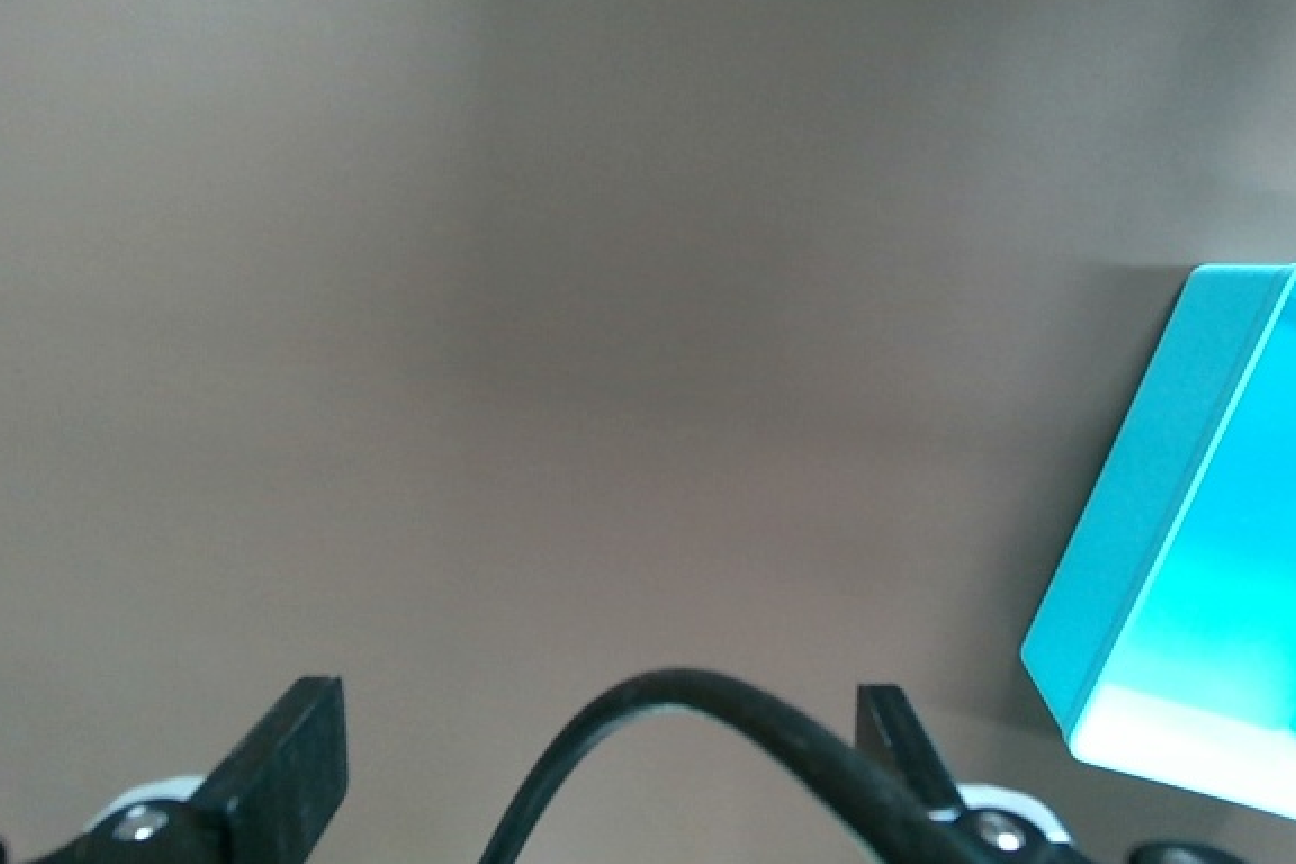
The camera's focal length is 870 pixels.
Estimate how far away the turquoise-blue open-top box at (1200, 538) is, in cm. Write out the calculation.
Physical size: about 32.0 cm
Opposite edges: (1200, 268), (1200, 790)
Apparent size = 790 - 268 = 522 px
Distance from the camera = focal length * physical size / apparent size = 870 * 32.0 / 522 = 53.3 cm
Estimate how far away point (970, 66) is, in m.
0.49
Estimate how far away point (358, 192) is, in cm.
50.5
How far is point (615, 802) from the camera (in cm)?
60.6
